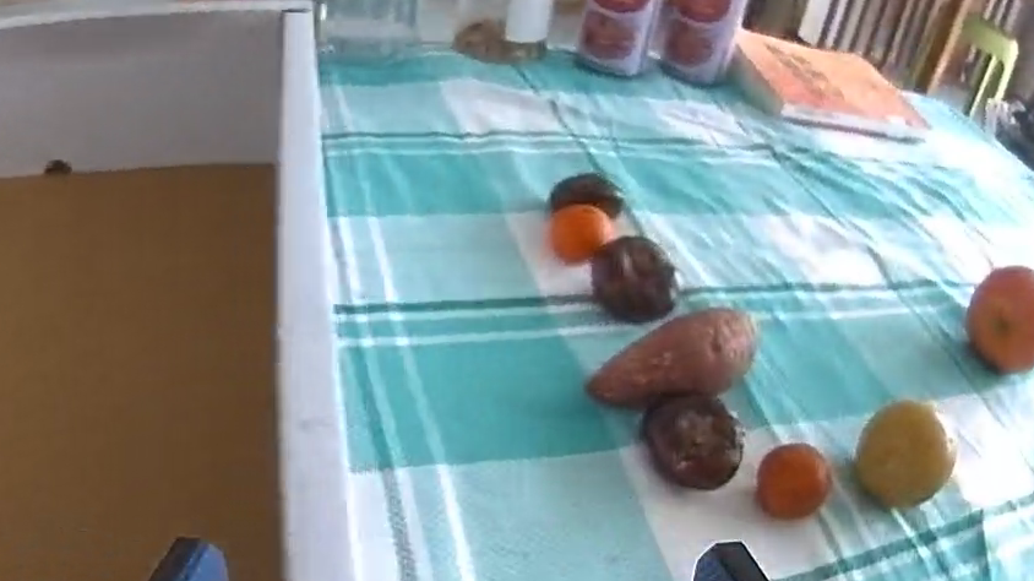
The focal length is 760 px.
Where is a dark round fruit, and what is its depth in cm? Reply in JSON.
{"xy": [631, 272], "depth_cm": 37.3}
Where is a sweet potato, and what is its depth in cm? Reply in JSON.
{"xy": [706, 349], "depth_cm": 32.1}
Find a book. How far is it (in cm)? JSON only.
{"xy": [834, 90], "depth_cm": 64.3}
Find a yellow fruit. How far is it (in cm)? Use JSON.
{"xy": [903, 460], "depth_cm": 28.8}
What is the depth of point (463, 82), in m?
0.556
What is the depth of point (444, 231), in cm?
41.8
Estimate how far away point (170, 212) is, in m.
0.387
